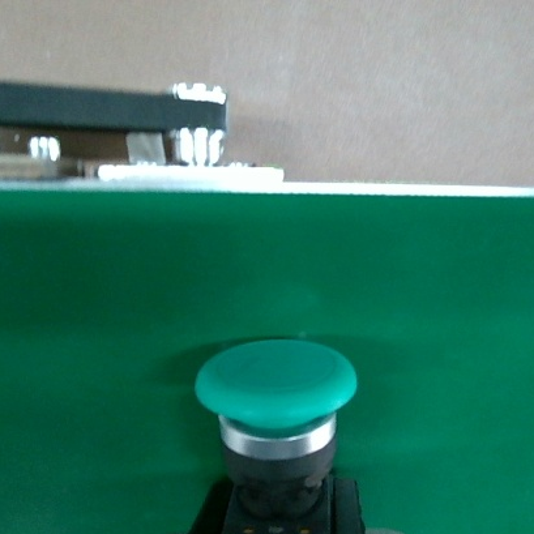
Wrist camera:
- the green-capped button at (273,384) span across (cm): 3.9
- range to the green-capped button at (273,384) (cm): 12.1
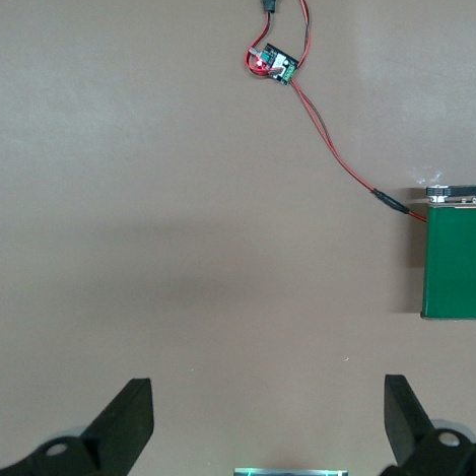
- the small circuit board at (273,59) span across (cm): 3.3
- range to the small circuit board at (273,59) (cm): 51.9
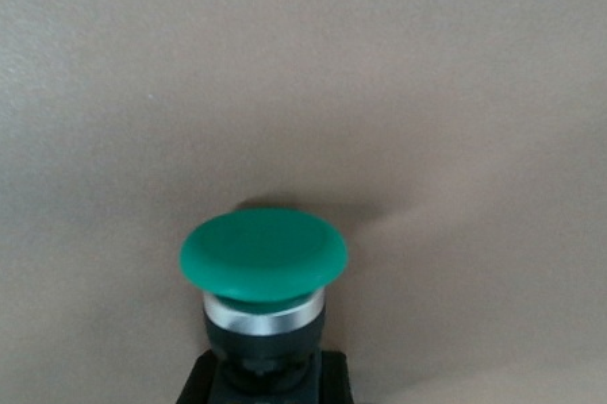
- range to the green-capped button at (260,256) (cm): 11.9
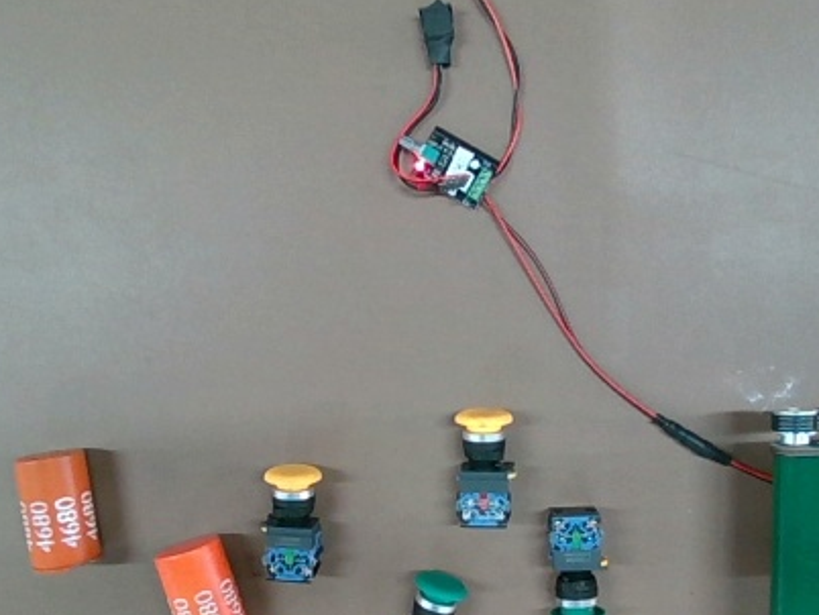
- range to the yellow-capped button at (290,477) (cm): 53.7
